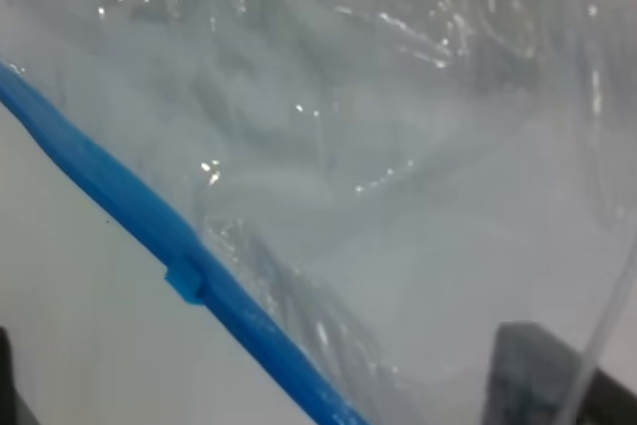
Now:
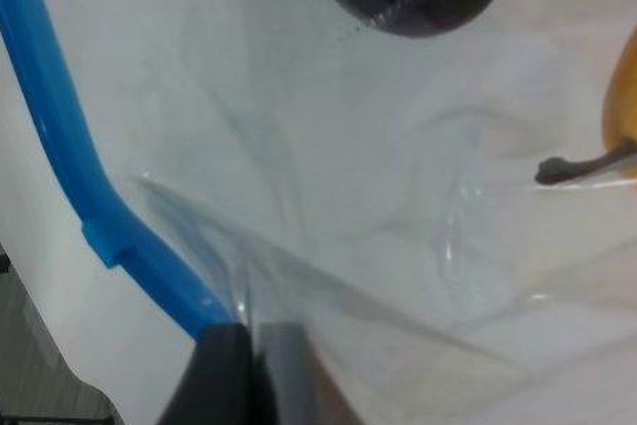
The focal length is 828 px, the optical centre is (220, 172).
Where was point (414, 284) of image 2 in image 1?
[166, 149]
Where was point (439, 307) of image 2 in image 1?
[191, 168]
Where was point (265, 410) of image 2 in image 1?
on the gripper
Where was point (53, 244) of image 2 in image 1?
out of view
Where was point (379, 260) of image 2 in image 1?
[134, 129]
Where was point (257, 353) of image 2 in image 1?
on the gripper
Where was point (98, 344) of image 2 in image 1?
out of view
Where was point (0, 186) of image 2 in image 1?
out of view
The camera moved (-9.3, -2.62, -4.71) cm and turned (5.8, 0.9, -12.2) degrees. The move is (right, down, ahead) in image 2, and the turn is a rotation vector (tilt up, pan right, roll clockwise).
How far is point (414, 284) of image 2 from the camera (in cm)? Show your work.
Match in image 1: (166, 149)
Lens distortion: small
With the camera's turn undone = (166, 149) rotated by (-5.8, -0.9, 12.2) degrees = (150, 220)
Shift in x = 150 − 414 = -264 px
Pixels from centre = 150 − 220 = -70 px
Depth = (focal length × move right − pixels from centre × move ahead) / shift = (828 × (-9.3) − (-70) × (-4.71)) / (-264) = (-7700.4 − 329.7) / (-264) = -8030.1 / (-264) = 30.4 cm
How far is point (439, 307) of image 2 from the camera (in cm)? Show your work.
Match in image 1: (191, 168)
Lens distortion: small
With the camera's turn undone = (191, 168) rotated by (-5.8, -0.9, 12.2) degrees = (170, 244)
Shift in x = 170 − 439 = -269 px
Pixels from centre = 170 − 220 = -50 px
Depth = (focal length × move right − pixels from centre × move ahead) / shift = (828 × (-9.3) − (-50) × (-4.71)) / (-269) = (-7700.4 − 235.5) / (-269) = -7935.9 / (-269) = 29.5 cm
